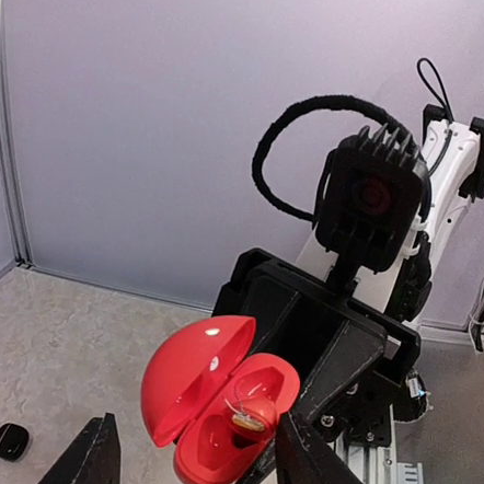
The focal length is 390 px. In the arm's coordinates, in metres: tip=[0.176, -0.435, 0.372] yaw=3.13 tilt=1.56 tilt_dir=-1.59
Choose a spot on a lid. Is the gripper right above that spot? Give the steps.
Lid: pixel (188, 369)
Going straight down, the gripper lands at: (196, 432)
Offset right in the picture: about -0.002 m
Offset up in the picture: about 0.007 m
Picture right, in the arm's axes = (cos(yaw), sin(yaw)) = (cos(3.13), sin(3.13)) = (-1.000, 0.012)
Picture up, in the arm's axes = (-sin(yaw), cos(yaw)) = (-0.012, -1.000)
Move = offset right * picture right + offset up * picture up = -0.002 * (-1.000, 0.012) + 0.007 * (-0.012, -1.000) = (0.002, -0.007) m
Goal = tip + move = (0.176, -0.435) + (0.002, -0.007) = (0.178, -0.442) m
Length of the move = sqrt(0.002^2 + (-0.007)^2) = 0.007 m
Lined up (within 0.02 m)? 0.007 < 0.02, so yes
